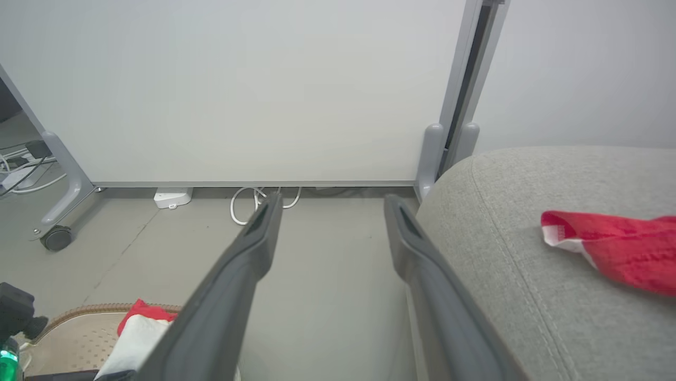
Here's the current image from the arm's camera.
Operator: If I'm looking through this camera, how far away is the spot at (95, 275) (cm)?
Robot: 57
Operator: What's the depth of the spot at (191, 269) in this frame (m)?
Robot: 0.59
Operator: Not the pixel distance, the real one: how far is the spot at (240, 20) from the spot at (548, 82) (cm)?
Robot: 62
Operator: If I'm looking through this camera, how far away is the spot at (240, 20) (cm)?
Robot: 46
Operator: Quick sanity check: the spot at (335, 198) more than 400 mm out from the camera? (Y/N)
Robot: Y
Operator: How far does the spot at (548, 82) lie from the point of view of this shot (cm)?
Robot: 51
